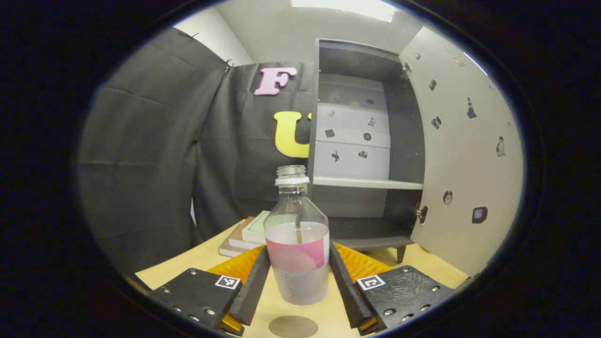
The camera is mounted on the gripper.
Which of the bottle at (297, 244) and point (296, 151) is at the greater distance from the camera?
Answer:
point (296, 151)
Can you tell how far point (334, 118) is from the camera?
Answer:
27.7 inches
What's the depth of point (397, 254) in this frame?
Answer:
14.9 inches
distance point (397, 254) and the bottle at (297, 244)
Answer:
20.8 inches
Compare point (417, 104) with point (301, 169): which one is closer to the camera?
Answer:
point (301, 169)
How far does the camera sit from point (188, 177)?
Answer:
29.7 inches
